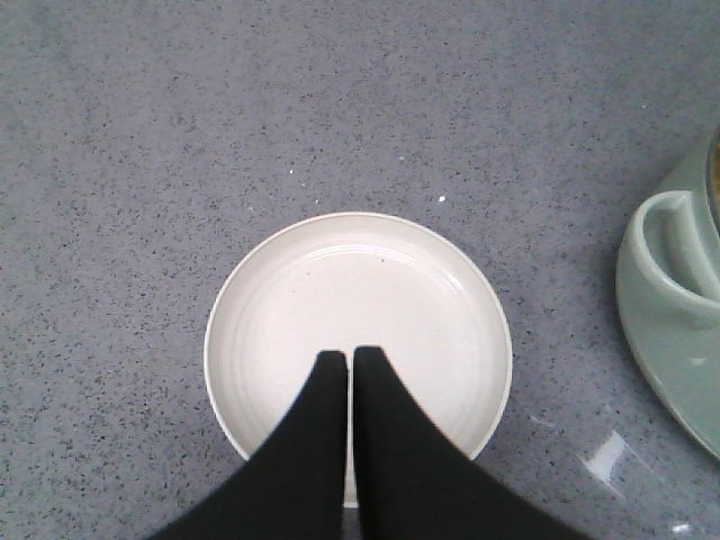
I want to know how far the spot at pixel <711, 201> is from the camera. Answer in a sentence.
The camera is separated from the spot at pixel <711, 201> by 0.285 m.

Of the spot at pixel <510, 101> and the spot at pixel <452, 466>, which is a longer way from the camera? Answer in a sentence.
Given the spot at pixel <510, 101> and the spot at pixel <452, 466>, the farther one from the lens is the spot at pixel <510, 101>.

Is the spot at pixel <590, 25> nearer than 1 m to the camera or not? Answer yes or no.
yes

Report the depth difference of the spot at pixel <336, 97> with respect to the spot at pixel <269, 258>. Answer in a sentence.
The additional distance from the camera to the spot at pixel <336, 97>, beyond the spot at pixel <269, 258>, is 0.113 m.

For this image, determine the depth of the spot at pixel <248, 28>. Answer in a sentence.
Relative to the camera, the spot at pixel <248, 28> sits at a depth of 0.559 m.

How far is it from the spot at pixel <452, 466> over to the spot at pixel <248, 28>? Answer in a sentence.
The segment joining the spot at pixel <452, 466> and the spot at pixel <248, 28> has a length of 0.554 m.

